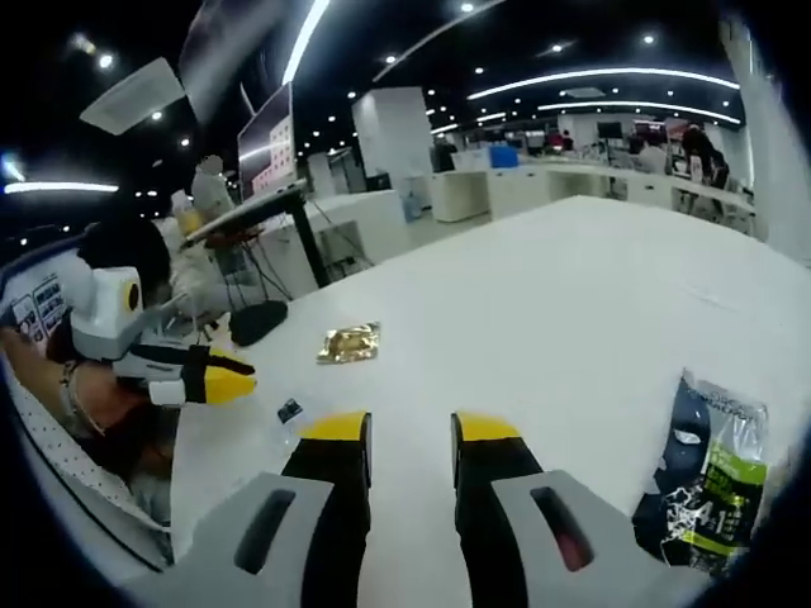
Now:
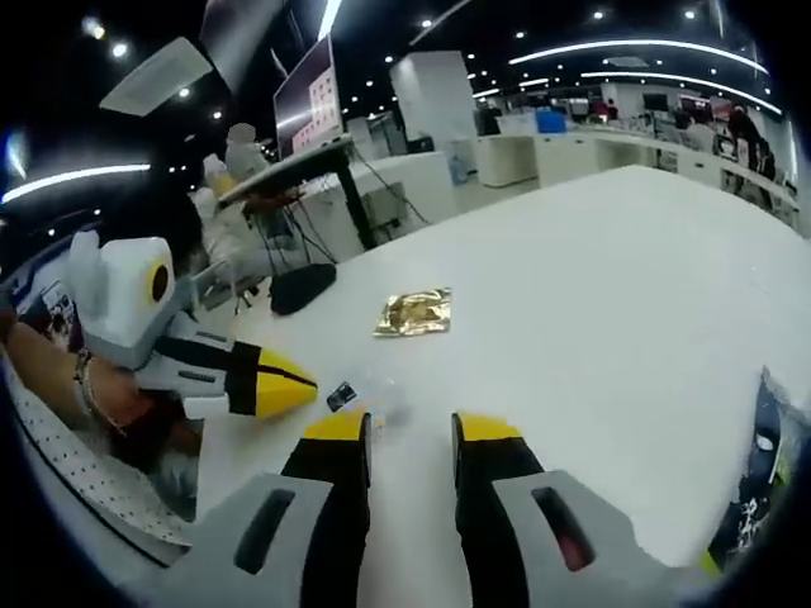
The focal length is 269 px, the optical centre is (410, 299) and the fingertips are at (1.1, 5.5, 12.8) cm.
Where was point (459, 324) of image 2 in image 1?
[389, 352]
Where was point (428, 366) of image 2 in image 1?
[364, 387]
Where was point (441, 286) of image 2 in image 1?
[373, 321]
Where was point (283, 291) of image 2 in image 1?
[241, 325]
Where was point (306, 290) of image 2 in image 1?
[263, 323]
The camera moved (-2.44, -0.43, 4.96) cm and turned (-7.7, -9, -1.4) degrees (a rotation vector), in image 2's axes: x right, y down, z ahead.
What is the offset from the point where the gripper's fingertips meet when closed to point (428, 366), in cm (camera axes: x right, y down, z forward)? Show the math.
Same point in image 1: (364, 387)
Lens distortion: too large to triangulate
Depth by eye ~ 18.6 cm
Right of the camera ~ 1.3 cm
Down from the camera ~ 4.8 cm
From the fingertips = (right, down, depth) - fingertips = (1.3, 4.8, 18.6) - (1.1, 5.5, 12.8) = (0.2, -0.7, 5.8) cm
Between the fingers? no
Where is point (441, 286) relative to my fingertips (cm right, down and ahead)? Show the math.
Same point in image 1: (373, 321)
Lens distortion: small
Without the rotation = (373, 321) rotated by (7.7, 9, 1.4) degrees = (415, 284)
Parallax in x = 415 - 441 = -26 px
Pixels from centre = 415 - 410 = 5 px
Depth = (focal length * move right - pixels from centre * move ahead) / parallax = (269 * (-2.44) - 5 * 4.96) / (-26) = (-656.36 - 24.8) / (-26) = -681.16 / (-26) = 26.2 cm
Right of the camera = (x - centre x) * depth / focal length = (441 - 410) * 26.2 / 269 = 3.0 cm
Down from the camera = (y - centre y) * depth / focal length = (286 - 299) * 26.2 / 269 = -1.3 cm
From the fingertips = (right, down, depth) - fingertips = (3.0, -1.3, 26.2) - (1.1, 5.5, 12.8) = (1.9, -6.8, 13.4) cm
Between the fingers? no
